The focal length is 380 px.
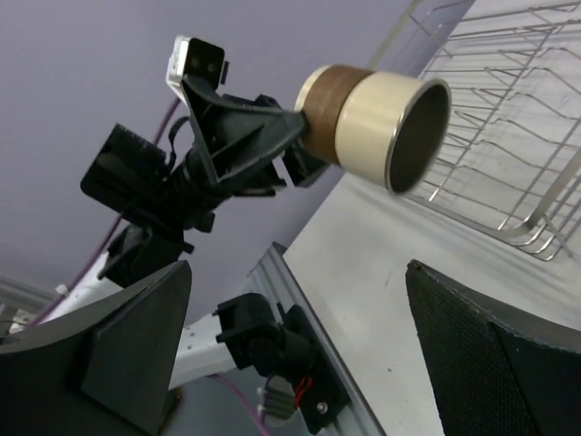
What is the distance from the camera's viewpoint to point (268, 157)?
0.846 feet

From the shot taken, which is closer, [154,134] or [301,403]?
[301,403]

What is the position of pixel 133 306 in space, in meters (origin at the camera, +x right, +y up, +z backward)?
(-0.041, -0.023, -0.101)

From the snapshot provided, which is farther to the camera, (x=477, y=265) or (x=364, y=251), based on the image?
(x=364, y=251)

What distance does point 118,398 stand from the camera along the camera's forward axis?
9.1cm

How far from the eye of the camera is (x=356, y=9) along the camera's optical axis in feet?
2.160

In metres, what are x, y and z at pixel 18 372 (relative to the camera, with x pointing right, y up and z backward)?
(-0.042, -0.024, -0.059)

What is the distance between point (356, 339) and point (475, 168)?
272 millimetres

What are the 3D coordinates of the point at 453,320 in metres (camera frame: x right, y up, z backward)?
(0.044, -0.028, -0.101)

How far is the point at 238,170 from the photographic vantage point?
0.887 feet

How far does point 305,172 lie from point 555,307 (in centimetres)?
25.9

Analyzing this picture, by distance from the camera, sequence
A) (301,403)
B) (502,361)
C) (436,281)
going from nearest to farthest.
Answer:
(502,361)
(436,281)
(301,403)

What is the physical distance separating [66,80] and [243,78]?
26.7cm

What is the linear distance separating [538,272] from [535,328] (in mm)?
343

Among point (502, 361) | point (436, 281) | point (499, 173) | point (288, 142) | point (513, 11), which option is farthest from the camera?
point (513, 11)

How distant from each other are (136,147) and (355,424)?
384 mm

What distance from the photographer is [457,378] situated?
0.324 ft

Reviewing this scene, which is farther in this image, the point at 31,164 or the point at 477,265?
the point at 31,164

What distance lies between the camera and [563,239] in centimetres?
35.8

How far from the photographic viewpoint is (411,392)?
1.344ft

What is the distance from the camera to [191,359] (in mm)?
454

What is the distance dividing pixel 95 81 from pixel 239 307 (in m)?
0.405

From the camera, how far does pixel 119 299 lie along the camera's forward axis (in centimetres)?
10.6
